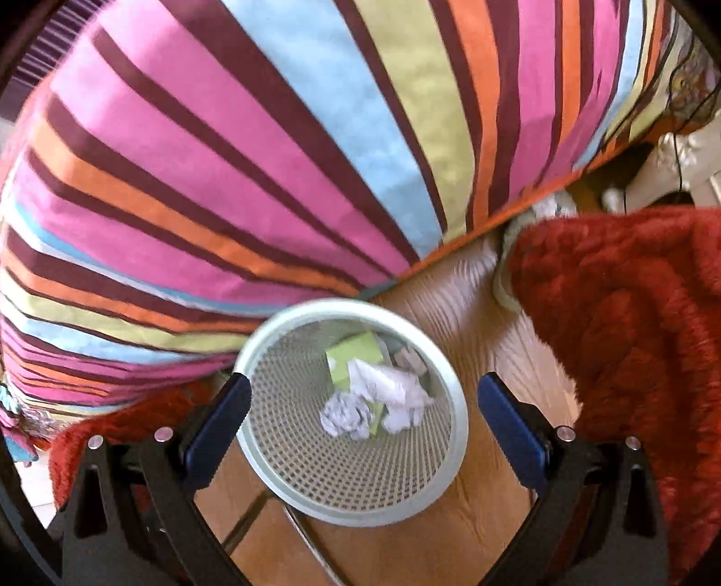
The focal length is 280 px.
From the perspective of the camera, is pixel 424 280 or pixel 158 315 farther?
pixel 424 280

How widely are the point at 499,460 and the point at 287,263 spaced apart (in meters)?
0.48

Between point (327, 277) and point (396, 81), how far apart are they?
178 millimetres

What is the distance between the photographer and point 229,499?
0.53 meters

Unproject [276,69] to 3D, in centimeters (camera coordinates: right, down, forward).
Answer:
(-3.1, -8.1, 7.3)

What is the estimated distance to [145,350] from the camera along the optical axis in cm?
19.8

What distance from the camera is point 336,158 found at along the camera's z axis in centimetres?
12.5

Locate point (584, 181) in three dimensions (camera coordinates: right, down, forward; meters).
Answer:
(0.405, -0.205, 0.353)

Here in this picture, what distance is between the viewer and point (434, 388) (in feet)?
1.20

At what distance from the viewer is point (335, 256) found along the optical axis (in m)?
0.21

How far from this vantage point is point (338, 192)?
5.79 inches

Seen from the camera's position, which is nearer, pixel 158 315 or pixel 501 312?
pixel 158 315

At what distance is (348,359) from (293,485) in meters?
0.19

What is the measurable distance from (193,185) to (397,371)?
1.040 feet

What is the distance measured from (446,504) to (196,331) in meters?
0.51

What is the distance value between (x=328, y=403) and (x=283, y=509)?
1.158 ft

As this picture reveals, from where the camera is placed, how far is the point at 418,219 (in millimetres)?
207

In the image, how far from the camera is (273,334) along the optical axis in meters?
0.27

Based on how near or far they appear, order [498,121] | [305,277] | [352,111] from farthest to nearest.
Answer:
[305,277], [498,121], [352,111]

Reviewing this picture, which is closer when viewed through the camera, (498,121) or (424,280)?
(498,121)

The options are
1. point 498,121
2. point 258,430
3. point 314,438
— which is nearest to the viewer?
point 498,121

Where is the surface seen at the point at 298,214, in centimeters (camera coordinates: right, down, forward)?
(-3.5, -4.4, 15.0)

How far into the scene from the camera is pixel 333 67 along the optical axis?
0.266 ft
